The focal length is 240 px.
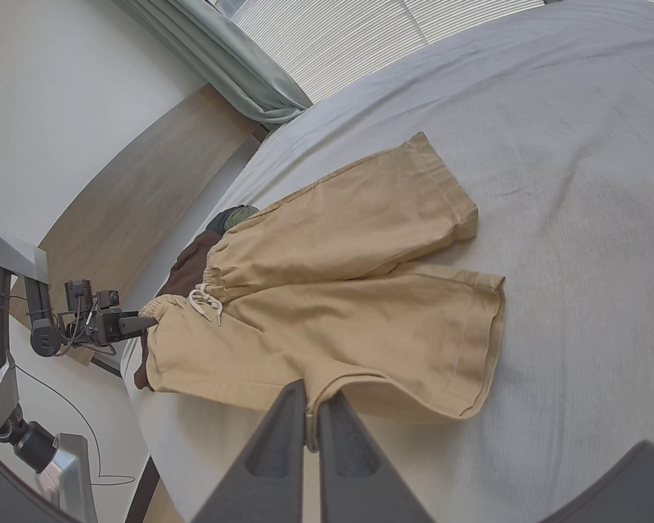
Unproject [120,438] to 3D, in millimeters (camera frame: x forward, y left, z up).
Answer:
(671, 866, -771)

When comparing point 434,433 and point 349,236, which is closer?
point 434,433

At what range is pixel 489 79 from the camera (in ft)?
1.077

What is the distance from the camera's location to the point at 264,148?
1114mm

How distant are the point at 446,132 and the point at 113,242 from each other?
1.079 m

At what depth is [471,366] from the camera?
0.147m

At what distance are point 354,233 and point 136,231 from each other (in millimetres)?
932

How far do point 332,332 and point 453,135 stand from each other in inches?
12.44

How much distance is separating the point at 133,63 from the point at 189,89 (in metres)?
0.342

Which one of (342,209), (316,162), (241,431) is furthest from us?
(316,162)

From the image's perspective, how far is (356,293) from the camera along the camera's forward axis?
0.238 m

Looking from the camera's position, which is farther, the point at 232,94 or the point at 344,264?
the point at 232,94

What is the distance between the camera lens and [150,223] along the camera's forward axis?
0.834 metres

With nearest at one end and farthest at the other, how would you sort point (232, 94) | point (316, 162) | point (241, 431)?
point (241, 431), point (316, 162), point (232, 94)

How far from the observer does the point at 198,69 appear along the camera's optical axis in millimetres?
958

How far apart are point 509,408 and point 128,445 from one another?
133.2 cm

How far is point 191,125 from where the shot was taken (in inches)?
39.10

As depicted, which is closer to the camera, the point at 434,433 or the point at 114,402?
the point at 434,433

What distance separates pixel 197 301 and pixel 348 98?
2.814 ft

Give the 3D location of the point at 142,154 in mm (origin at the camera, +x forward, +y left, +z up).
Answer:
(821, 793, 466)

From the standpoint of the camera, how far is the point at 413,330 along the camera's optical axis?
0.186 meters

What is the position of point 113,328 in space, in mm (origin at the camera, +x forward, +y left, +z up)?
(302, 348, -113)

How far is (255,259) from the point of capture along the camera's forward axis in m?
0.379
